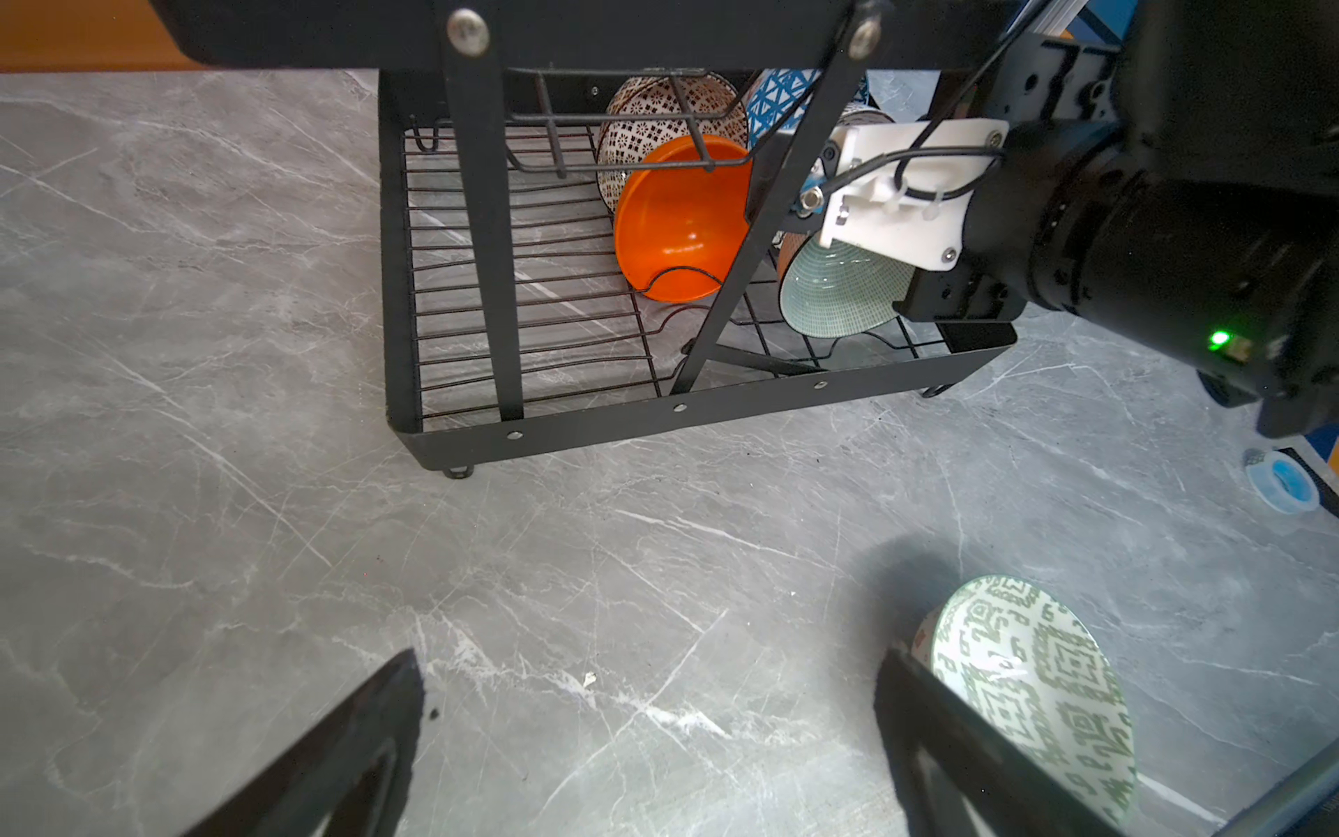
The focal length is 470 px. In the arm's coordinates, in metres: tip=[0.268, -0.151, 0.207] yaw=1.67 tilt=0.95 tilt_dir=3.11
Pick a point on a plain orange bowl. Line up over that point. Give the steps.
Plain orange bowl: at (681, 224)
Where the gripper would land: (584, 671)
Gap right in the image: about 0.053 m
Gap up in the image: about 0.276 m
Image right, in the arm's axes = (cos(yaw), sin(yaw)) = (cos(1.67), sin(1.67)) = (-0.099, 0.995)
Image up, in the arm's axes = (-sin(yaw), cos(yaw)) = (-0.995, -0.099)
Move = gap right * image right + gap up * image up = 0.053 * (-0.099, 0.995) + 0.276 * (-0.995, -0.099) = (-0.280, 0.025) m
New position = tip + move = (0.268, -0.151) + (-0.280, 0.025) = (-0.012, -0.126) m
Distance to move = sqrt((-0.280)^2 + 0.025^2) = 0.281 m
Lined up already (within 0.02 m)? 0.281 >= 0.02, so no
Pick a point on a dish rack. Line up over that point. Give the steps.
Dish rack: at (579, 361)
Where the gripper would land: (584, 671)
Gap right in the image: about -0.015 m
Gap up in the image: about 0.188 m
Image right, in the arm's axes = (cos(yaw), sin(yaw)) = (cos(1.67), sin(1.67)) = (-0.099, 0.995)
Image up, in the arm's axes = (-sin(yaw), cos(yaw)) = (-0.995, -0.099)
Move = gap right * image right + gap up * image up = -0.015 * (-0.099, 0.995) + 0.188 * (-0.995, -0.099) = (-0.186, -0.034) m
New position = tip + move = (0.268, -0.151) + (-0.186, -0.034) = (0.082, -0.185) m
Distance to move = sqrt((-0.186)^2 + (-0.034)^2) = 0.189 m
Lined up already (within 0.02 m)? 0.189 >= 0.02, so no
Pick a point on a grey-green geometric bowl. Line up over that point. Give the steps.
Grey-green geometric bowl: at (844, 283)
Where the gripper would land: (584, 671)
Gap right in the image: about 0.140 m
Gap up in the image: about 0.196 m
Image right, in the arm's axes = (cos(yaw), sin(yaw)) = (cos(1.67), sin(1.67)) = (-0.099, 0.995)
Image up, in the arm's axes = (-sin(yaw), cos(yaw)) = (-0.995, -0.099)
Move = gap right * image right + gap up * image up = 0.140 * (-0.099, 0.995) + 0.196 * (-0.995, -0.099) = (-0.209, 0.120) m
New position = tip + move = (0.268, -0.151) + (-0.209, 0.120) = (0.059, -0.031) m
Distance to move = sqrt((-0.209)^2 + 0.120^2) = 0.241 m
Lined up already (within 0.02 m)? 0.241 >= 0.02, so no
